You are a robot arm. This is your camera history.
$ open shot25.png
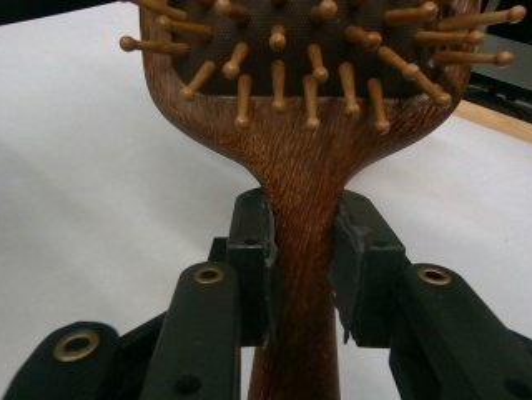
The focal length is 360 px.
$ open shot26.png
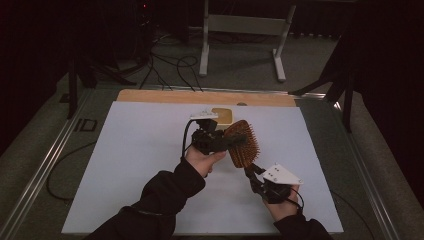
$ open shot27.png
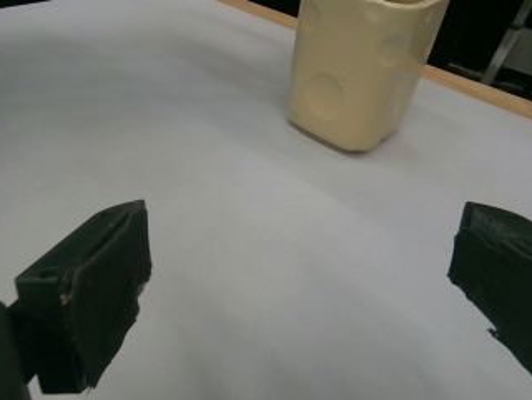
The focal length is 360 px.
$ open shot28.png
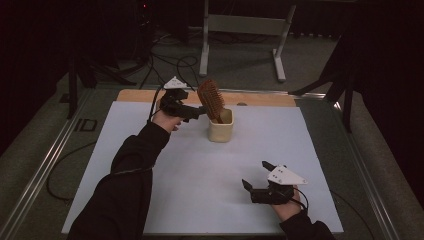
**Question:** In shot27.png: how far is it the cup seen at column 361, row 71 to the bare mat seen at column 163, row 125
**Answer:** around 6.2 in

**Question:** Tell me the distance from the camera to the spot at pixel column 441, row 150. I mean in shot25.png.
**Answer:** around 13.2 in

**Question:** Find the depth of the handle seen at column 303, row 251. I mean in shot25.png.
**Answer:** around 3.2 in

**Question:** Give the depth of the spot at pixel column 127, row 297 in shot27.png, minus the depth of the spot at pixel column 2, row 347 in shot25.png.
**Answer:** -3.6 in

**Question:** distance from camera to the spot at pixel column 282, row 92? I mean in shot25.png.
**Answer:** around 2.9 in

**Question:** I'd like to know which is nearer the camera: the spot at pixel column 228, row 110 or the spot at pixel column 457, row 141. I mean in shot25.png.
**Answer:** the spot at pixel column 228, row 110

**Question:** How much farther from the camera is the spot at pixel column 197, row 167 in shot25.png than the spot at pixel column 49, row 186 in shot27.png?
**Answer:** 2.1 in

